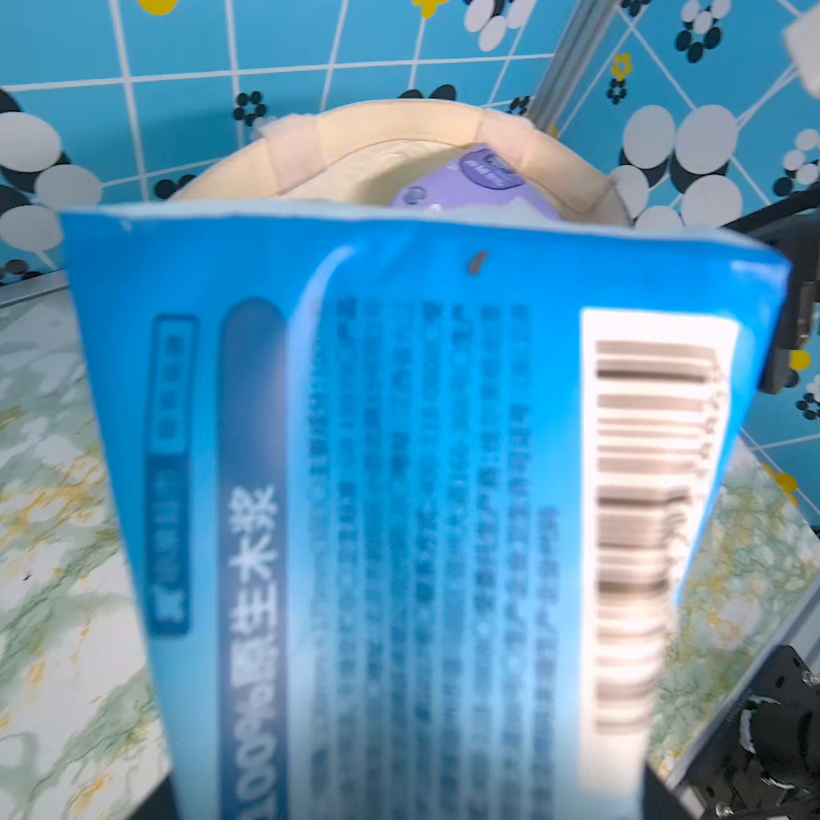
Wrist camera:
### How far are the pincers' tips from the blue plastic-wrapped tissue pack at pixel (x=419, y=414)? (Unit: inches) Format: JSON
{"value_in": 2.5}

